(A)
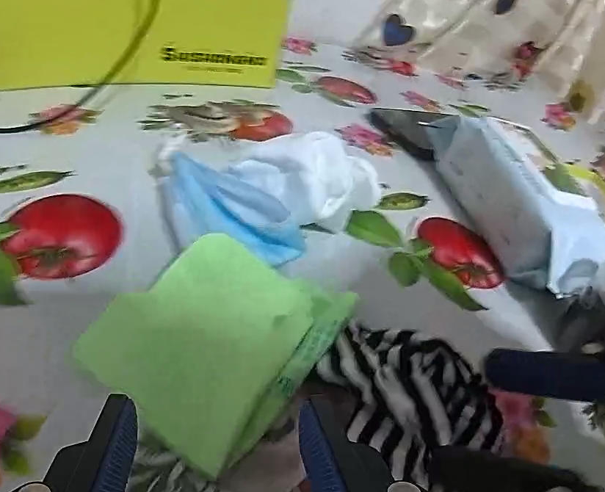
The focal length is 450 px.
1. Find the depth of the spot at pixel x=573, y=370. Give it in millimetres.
150
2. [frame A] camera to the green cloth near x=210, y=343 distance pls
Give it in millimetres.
175
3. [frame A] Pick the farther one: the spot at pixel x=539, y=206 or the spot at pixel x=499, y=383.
spot at pixel x=539, y=206
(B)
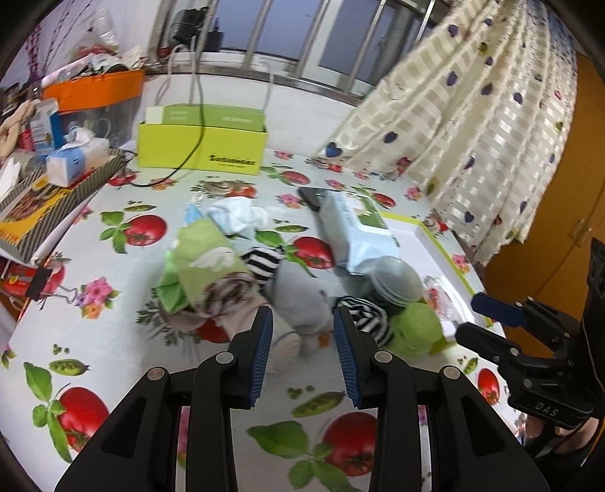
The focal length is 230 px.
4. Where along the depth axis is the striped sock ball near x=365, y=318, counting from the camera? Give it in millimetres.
230
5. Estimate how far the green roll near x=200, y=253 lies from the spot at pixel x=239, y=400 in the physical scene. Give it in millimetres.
155
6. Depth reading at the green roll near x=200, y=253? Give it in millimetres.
195
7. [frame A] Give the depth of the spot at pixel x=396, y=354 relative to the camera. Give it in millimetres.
169
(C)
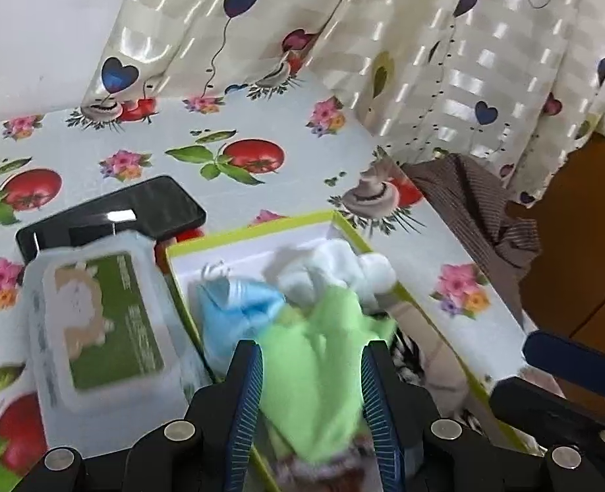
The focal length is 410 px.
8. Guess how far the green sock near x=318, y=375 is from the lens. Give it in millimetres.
209
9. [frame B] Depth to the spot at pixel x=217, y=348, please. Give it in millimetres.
193
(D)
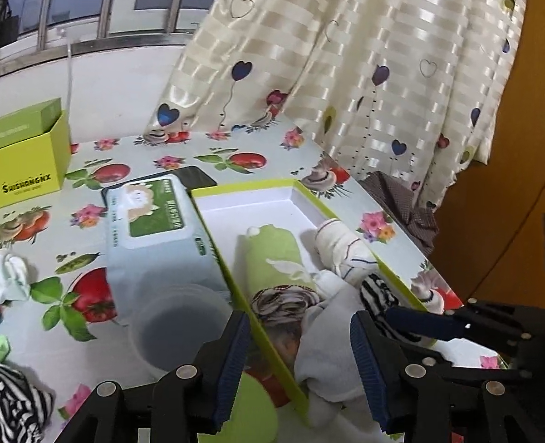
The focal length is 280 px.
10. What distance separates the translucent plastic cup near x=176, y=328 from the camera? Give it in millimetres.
164
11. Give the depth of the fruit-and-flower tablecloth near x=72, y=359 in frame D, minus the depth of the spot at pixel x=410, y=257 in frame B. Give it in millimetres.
-240
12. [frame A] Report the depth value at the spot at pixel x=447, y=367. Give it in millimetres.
170
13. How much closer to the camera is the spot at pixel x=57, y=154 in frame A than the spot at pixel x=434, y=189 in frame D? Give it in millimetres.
577
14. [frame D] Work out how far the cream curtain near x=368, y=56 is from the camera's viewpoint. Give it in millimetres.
512
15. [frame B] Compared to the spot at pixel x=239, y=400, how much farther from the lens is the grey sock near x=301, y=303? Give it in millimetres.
146
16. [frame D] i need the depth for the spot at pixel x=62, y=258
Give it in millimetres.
246
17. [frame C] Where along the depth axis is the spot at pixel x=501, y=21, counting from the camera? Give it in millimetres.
559
